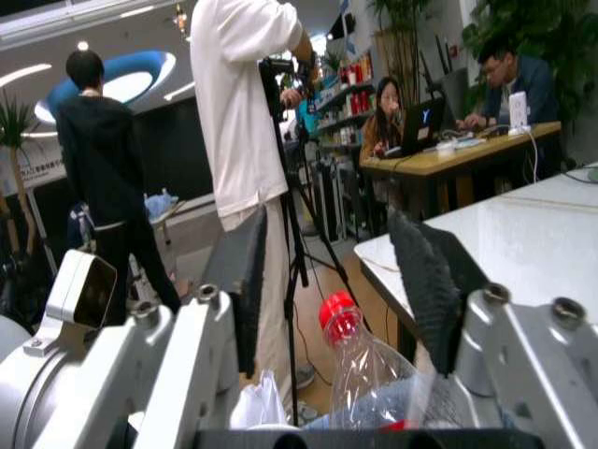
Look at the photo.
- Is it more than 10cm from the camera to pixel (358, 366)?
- yes
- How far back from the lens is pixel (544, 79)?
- The camera is 187cm from pixel (544, 79).
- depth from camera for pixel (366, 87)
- The depth is 285cm.
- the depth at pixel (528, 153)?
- It's 156cm away.
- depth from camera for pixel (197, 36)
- Roughly 106cm from the viewpoint.
